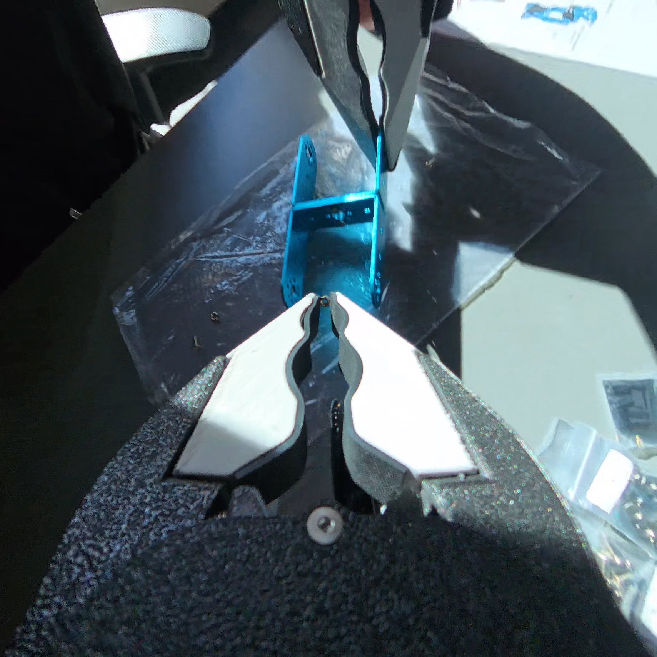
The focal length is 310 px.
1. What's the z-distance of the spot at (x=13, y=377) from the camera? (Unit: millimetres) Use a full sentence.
Seen from the camera, the spot at (x=13, y=377) lies at a depth of 216 millimetres.
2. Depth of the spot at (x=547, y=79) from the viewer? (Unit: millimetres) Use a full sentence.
In this image, the depth of the spot at (x=547, y=79) is roughly 227 millimetres.
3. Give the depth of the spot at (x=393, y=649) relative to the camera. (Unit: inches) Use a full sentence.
The depth of the spot at (x=393, y=649) is 1.6 inches.
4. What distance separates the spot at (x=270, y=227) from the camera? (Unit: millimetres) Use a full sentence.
In camera coordinates, the spot at (x=270, y=227) has a depth of 224 millimetres.
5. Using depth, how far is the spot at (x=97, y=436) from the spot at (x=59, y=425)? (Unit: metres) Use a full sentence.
A string stretched from the spot at (x=97, y=436) to the spot at (x=59, y=425) would measure 0.029 metres.
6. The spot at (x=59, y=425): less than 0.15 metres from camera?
No.
